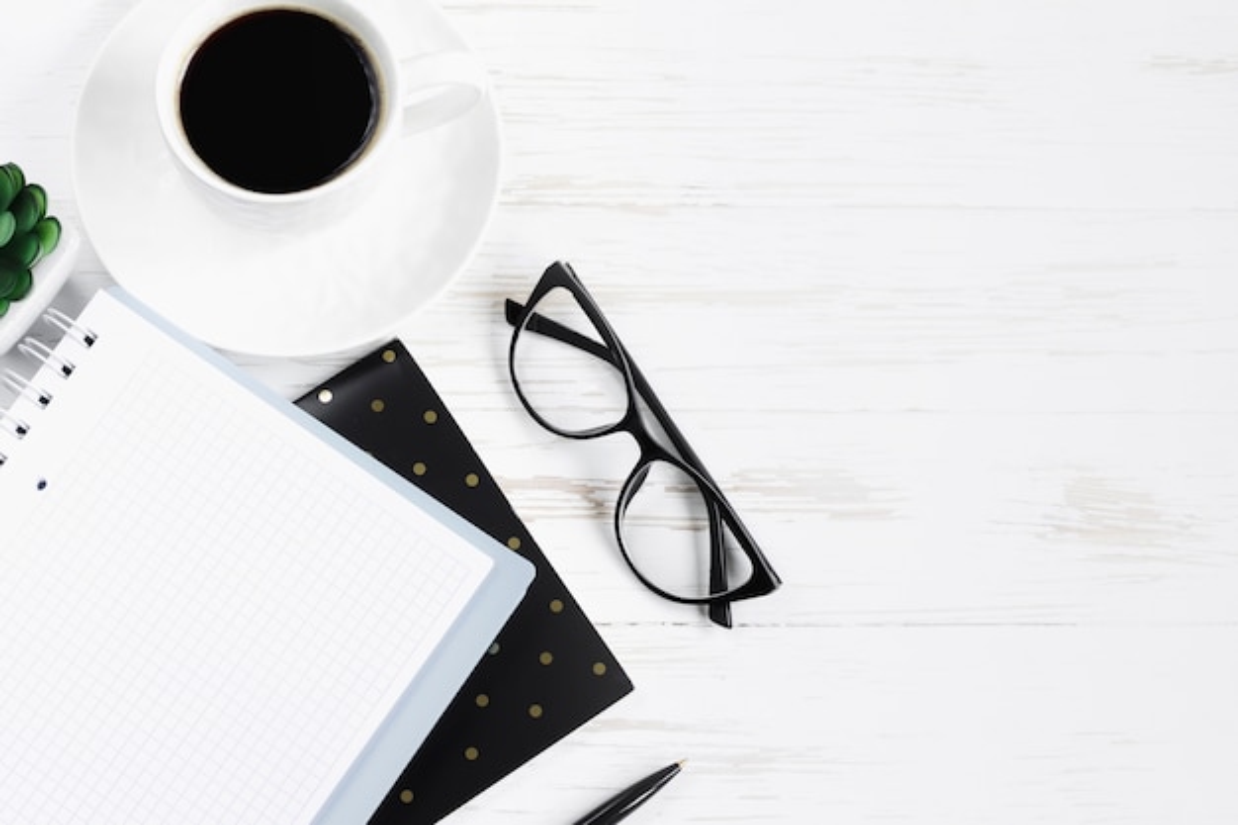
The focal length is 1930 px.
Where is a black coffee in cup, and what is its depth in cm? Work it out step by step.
Location: (279, 101)
Opposite edges: (180, 111), (378, 90)
Apparent size = √((378 − 180)² + (111 − 90)²) = 199 px
True size ≈ 6.2 cm
Distance = focal length × true size ÷ apparent size = 1930 × 6.2 ÷ 199 = 60.1 cm
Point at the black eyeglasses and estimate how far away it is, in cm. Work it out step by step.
Location: (665, 469)
Opposite edges: (530, 295), (728, 624)
Apparent size = √((728 − 530)² + (624 − 295)²) = 384 px
True size ≈ 13.6 cm
Distance = focal length × true size ÷ apparent size = 1930 × 13.6 ÷ 384 = 68.4 cm
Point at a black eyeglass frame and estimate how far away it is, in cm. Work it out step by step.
Location: (643, 444)
Opposite edges: (536, 285), (746, 598)
Apparent size = √((746 − 536)² + (598 − 285)²) = 377 px
True size ≈ 13.1 cm
Distance = focal length × true size ÷ apparent size = 1930 × 13.1 ÷ 377 = 67.1 cm
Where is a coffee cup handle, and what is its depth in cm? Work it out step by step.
Location: (440, 88)
Opposite edges: (404, 113), (477, 62)
Apparent size = √((477 − 404)² + (113 − 62)²) = 89 px
True size ≈ 2.8 cm
Distance = focal length × true size ÷ apparent size = 1930 × 2.8 ÷ 89 = 60.7 cm
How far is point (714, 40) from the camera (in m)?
0.690
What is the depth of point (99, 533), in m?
0.634
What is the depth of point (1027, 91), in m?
0.703
